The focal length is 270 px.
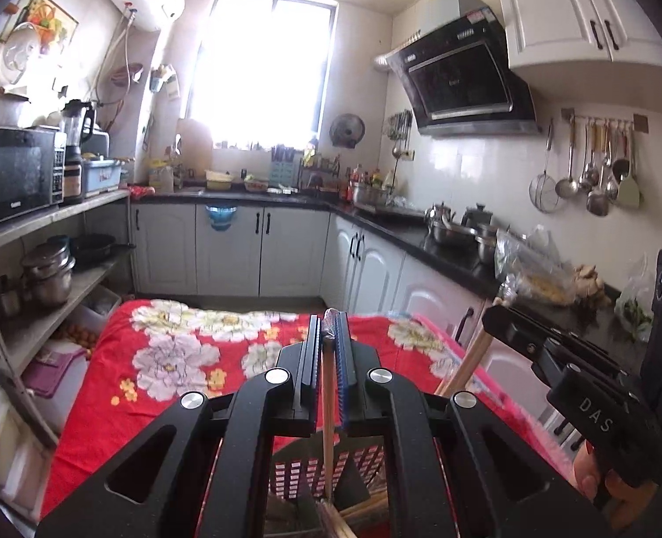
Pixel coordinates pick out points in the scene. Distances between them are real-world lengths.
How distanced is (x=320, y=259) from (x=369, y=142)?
44.56 inches

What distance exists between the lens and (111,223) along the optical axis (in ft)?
4.003

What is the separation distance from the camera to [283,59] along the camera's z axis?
1.758 m

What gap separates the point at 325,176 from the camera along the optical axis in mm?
2035

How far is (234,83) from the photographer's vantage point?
1.715 m

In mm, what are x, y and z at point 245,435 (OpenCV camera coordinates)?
(-21, 42, 56)

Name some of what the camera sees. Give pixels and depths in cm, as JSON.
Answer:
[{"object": "red flowered cloth", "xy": [170, 358], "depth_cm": 40.8}, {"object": "slotted basket", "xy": [295, 471], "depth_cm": 19.9}, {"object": "wooden chopstick", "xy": [327, 424], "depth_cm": 12.4}]

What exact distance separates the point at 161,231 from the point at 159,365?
1275 millimetres

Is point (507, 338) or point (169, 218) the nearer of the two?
point (507, 338)

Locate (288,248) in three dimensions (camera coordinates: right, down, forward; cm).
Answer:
(-26.5, -13.0, 167.4)

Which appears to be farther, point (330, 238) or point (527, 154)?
point (330, 238)

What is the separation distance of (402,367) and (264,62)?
7.776 feet

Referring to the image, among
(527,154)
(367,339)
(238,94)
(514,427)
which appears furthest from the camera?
(238,94)

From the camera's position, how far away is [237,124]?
184.4 centimetres

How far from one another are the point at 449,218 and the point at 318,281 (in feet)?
3.280

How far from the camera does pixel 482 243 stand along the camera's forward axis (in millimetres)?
729

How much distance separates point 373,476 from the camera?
23.4 cm

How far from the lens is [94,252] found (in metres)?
0.965
